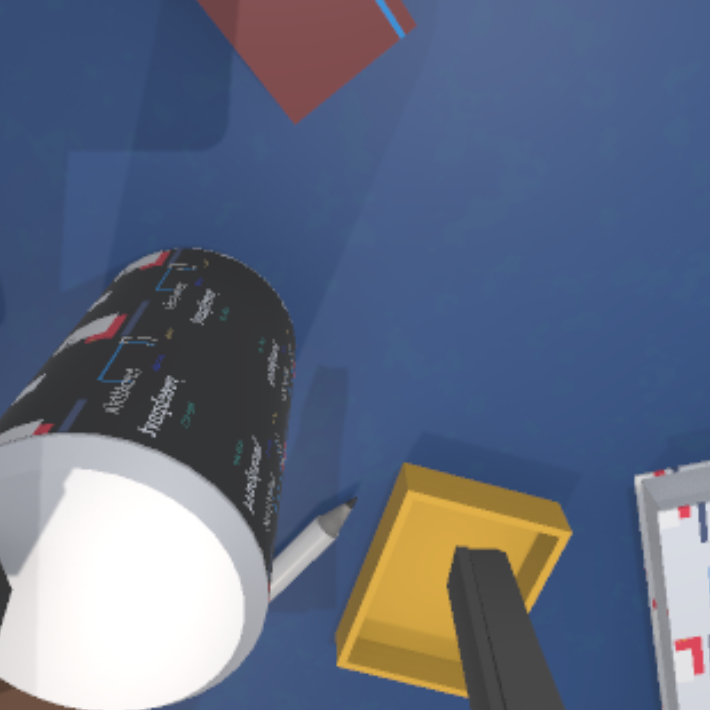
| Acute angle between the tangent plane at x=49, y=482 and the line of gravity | 90 deg |
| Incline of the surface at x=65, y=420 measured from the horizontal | 90 deg |
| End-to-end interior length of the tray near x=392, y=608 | 7.6cm |
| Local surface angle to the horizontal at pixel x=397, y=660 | 89 deg |
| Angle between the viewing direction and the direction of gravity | 24 deg |
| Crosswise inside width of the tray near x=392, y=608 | 5.1cm |
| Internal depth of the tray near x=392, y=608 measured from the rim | 1.4cm |
